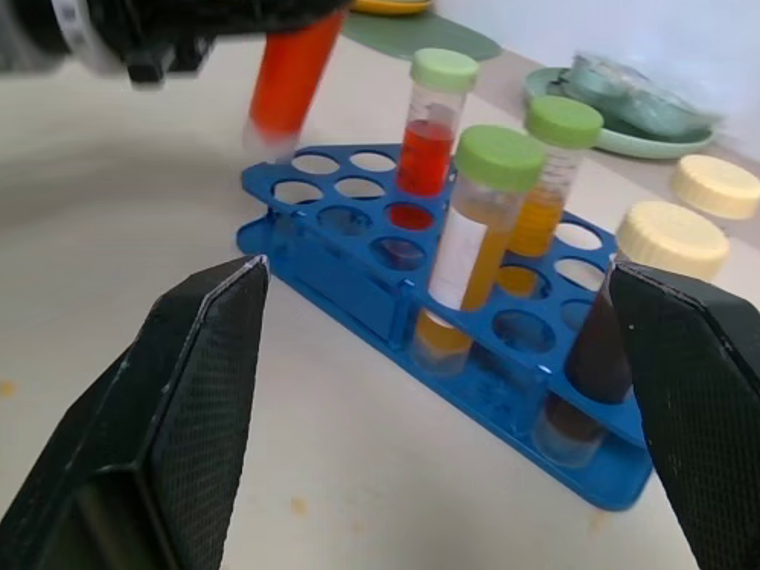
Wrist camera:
Question: Can I get the width of the green cap seen at (x=498, y=157)? [metres]
Answer: 0.032 m

Question: Give me the range from the camera to the green cap seen at (x=498, y=157). [metres]
Answer: 0.219 m

Question: What is the distance between the camera and the cream cap seen at (x=664, y=235)? [metres]
Answer: 0.194 m

